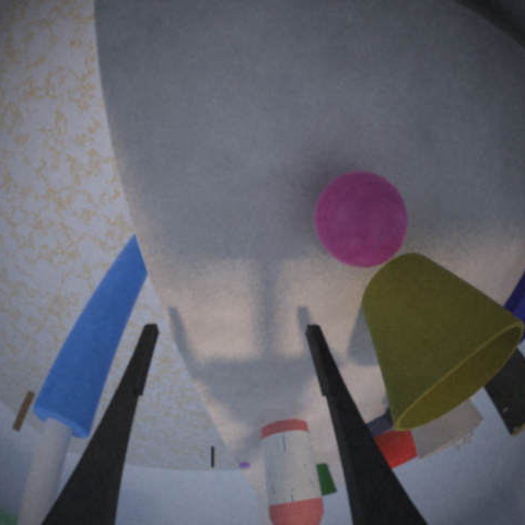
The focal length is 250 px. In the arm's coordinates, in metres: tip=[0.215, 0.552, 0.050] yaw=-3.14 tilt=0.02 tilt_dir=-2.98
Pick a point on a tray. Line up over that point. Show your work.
Tray: pixel (523, 280)
Spot straight below the gripper: (231, 291)
Error right in the picture ≈ 0.335 m
Error up in the picture ≈ -0.005 m (measured parallel to the ground, though from here the point appears above the landing spot)
Picture right, in the arm's axes = (cos(yaw), sin(yaw)) = (cos(-3.14), sin(-3.14)) = (-1.000, -0.002)
Picture up, in the arm's axes = (-sin(yaw), cos(yaw)) = (0.002, -1.000)
Move = error right × picture right + error up × picture up = 0.335 × (-1.000, -0.002) + (-0.005) × (0.002, -1.000) = (-0.335, 0.004) m
New position = tip + move = (0.215, 0.552) + (-0.335, 0.004) = (-0.120, 0.556) m
Length of the move = √((-0.335)² + 0.004²) = 0.335 m
Lined up before the move (within 0.02 m)? 0.335 ≥ 0.02, so no
